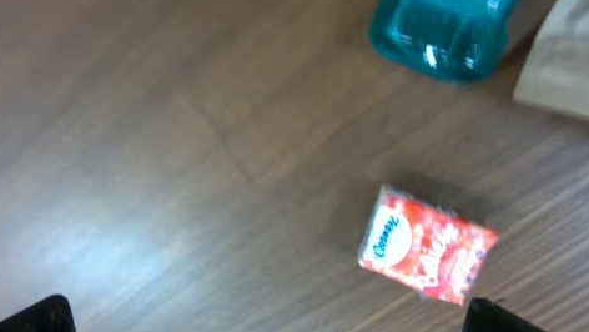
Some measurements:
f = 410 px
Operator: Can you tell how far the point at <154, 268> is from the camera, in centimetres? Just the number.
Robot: 31.9
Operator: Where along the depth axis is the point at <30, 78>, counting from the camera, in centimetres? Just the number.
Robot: 32.3
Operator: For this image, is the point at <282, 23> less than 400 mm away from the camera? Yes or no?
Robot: Yes
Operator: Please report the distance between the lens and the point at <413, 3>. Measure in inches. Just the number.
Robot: 9.4
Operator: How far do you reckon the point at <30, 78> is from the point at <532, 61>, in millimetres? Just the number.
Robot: 369
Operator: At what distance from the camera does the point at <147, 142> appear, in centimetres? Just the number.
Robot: 31.1
